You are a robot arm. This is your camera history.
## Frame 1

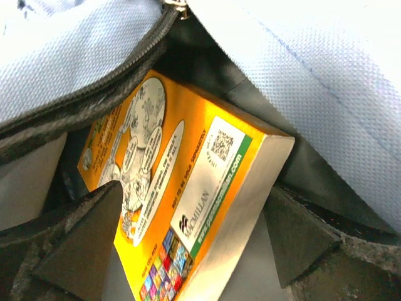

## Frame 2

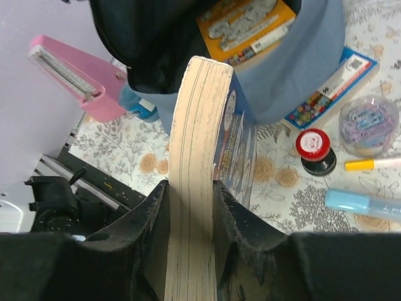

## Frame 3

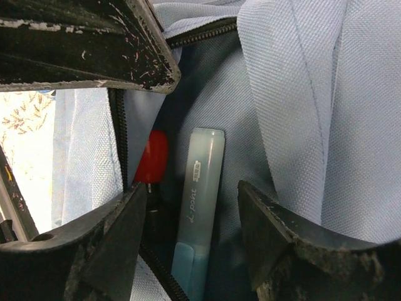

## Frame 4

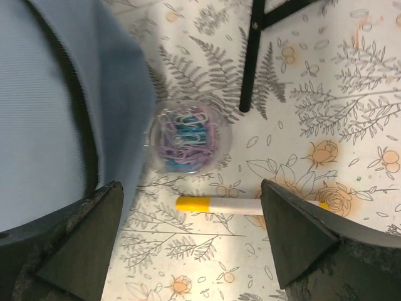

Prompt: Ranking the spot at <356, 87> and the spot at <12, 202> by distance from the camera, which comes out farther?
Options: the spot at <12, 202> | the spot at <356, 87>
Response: the spot at <356, 87>

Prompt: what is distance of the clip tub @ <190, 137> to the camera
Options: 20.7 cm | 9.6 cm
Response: 20.7 cm

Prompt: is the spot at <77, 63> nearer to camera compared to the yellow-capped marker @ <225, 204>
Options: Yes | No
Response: Yes

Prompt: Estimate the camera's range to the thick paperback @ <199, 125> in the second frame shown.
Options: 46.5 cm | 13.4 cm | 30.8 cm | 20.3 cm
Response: 13.4 cm

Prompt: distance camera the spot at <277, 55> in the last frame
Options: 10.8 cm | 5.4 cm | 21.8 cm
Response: 21.8 cm

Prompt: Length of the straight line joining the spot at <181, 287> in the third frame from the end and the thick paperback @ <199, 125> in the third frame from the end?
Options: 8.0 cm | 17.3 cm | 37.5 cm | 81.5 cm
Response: 8.0 cm

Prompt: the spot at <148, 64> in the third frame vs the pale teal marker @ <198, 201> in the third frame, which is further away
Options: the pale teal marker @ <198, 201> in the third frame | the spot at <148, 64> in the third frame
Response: the pale teal marker @ <198, 201> in the third frame

